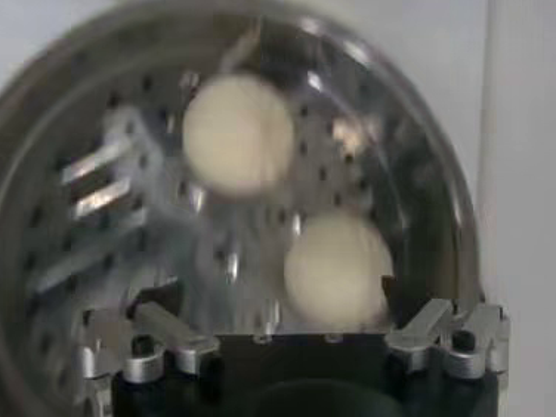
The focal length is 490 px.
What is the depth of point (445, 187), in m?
0.309
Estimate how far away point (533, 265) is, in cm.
53.5
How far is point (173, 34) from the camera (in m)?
0.310
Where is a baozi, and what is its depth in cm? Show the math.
Position in the image: (336, 266)
Edges: (284, 269), (392, 269)
Size in pixels = 392 - 284 = 108 px
Real size ≈ 7.0 cm
Distance = focal length × real size / size in pixels = 490 × 7.0 / 108 = 31.8 cm
